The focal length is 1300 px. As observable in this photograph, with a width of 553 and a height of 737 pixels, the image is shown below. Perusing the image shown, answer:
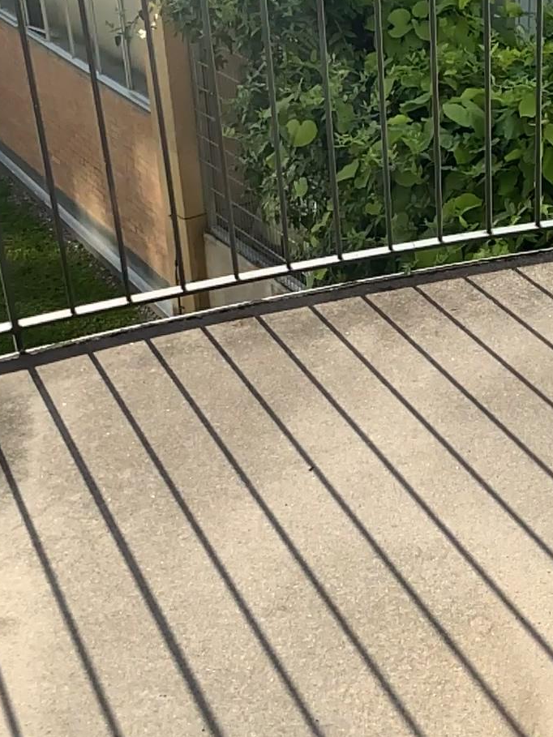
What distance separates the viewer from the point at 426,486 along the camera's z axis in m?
2.37

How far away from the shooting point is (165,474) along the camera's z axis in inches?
97.0

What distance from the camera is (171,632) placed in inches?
82.3

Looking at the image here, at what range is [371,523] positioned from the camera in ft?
7.53

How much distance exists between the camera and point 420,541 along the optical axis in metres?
2.24

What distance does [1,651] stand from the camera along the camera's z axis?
208 centimetres

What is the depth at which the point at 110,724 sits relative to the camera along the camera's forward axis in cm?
194

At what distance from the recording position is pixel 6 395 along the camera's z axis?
274 cm

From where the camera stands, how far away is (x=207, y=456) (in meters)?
2.52
